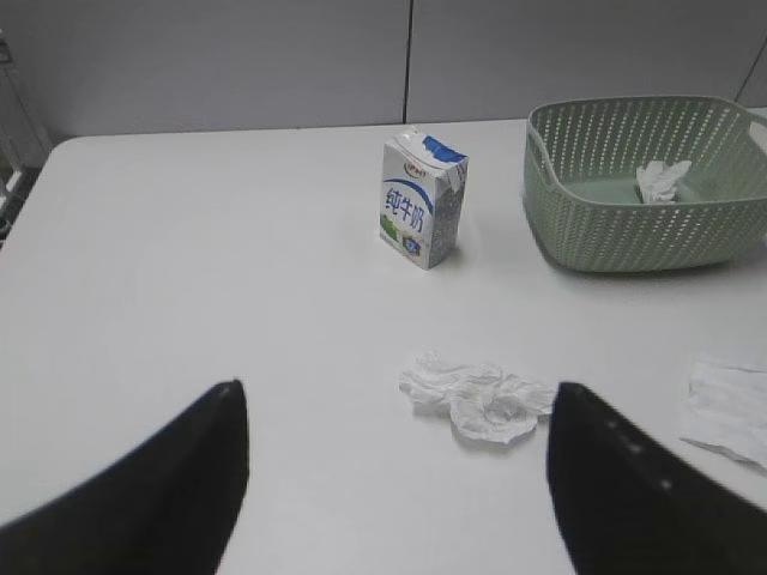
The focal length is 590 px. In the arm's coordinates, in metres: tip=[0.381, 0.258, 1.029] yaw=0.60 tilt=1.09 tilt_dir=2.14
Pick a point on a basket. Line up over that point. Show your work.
Basket: at (590, 218)
Going straight down, the gripper lands: below the picture
Gap right in the picture ≈ 0.166 m
Gap up in the picture ≈ 0.285 m
Picture right, in the arm's axes = (cos(yaw), sin(yaw)) = (cos(0.60), sin(0.60)) = (0.825, 0.565)
Picture up, in the arm's axes = (-sin(yaw), cos(yaw)) = (-0.565, 0.825)
Move = gap right × picture right + gap up × picture up = 0.166 × (0.825, 0.565) + 0.285 × (-0.565, 0.825) = (-0.024, 0.329) m
Target = tip + move = (0.381, 0.258) + (-0.024, 0.329) = (0.357, 0.587) m
Length of the move = √((-0.024)² + 0.329²) = 0.330 m
Lined up to begin with (within 0.02 m)? 0.330 ≥ 0.02, so no
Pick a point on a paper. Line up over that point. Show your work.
Paper: at (491, 404)
Going straight down, the gripper lands: below the picture
Gap right in the picture ≈ 0.088 m
Gap up in the picture ≈ 0.153 m
Picture right, in the arm's axes = (cos(yaw), sin(yaw)) = (cos(0.60), sin(0.60)) = (0.825, 0.565)
Picture up, in the arm's axes = (-sin(yaw), cos(yaw)) = (-0.565, 0.825)
Move = gap right × picture right + gap up × picture up = 0.088 × (0.825, 0.565) + 0.153 × (-0.565, 0.825) = (-0.014, 0.176) m
Target = tip + move = (0.381, 0.258) + (-0.014, 0.176) = (0.367, 0.434) m
Length of the move = √((-0.014)² + 0.176²) = 0.177 m
Lined up to begin with (within 0.02 m)? 0.177 ≥ 0.02, so no
